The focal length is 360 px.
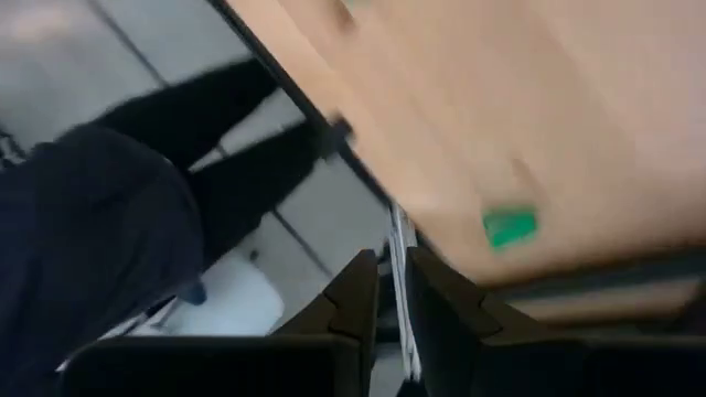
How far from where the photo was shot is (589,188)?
0.776 feet

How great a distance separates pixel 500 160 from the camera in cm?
26.2

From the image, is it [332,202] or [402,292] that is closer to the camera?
[402,292]

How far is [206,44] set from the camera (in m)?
1.548

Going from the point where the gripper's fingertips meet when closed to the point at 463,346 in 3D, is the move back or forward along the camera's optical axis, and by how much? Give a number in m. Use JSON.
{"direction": "back", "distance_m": 0.046}

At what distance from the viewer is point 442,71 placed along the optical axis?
0.248m

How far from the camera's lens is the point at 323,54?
0.975ft

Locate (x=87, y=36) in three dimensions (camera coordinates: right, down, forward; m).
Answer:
(-1.505, -0.923, 1.989)

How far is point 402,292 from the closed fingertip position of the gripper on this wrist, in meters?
0.234

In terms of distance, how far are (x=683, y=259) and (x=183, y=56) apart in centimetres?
192.3

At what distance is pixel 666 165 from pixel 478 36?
0.134 metres

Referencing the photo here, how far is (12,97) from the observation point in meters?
2.661

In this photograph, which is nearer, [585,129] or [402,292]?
[585,129]

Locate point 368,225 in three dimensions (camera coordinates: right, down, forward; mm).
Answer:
(63, 108, 1529)

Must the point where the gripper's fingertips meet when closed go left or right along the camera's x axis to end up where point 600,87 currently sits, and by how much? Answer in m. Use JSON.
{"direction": "right", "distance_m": 0.130}

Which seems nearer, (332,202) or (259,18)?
(259,18)

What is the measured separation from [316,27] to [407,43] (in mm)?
82

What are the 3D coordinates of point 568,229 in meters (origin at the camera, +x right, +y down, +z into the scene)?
(0.159, 0.022, 0.262)

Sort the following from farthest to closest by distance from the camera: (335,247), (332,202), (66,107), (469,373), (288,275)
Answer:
(66,107) > (288,275) > (335,247) > (332,202) > (469,373)

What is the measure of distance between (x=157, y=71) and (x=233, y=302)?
1562 mm

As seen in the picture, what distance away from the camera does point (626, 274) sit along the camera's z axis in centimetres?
24.1

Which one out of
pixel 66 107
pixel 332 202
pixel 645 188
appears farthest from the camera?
pixel 66 107

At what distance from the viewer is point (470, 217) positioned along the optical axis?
1.010 ft

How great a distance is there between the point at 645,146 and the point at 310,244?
175.6cm

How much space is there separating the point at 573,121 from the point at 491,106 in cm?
5.1

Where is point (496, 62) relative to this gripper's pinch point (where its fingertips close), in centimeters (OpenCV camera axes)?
(8.0, -10.6, 11.6)

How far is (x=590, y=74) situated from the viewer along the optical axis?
7.89 inches
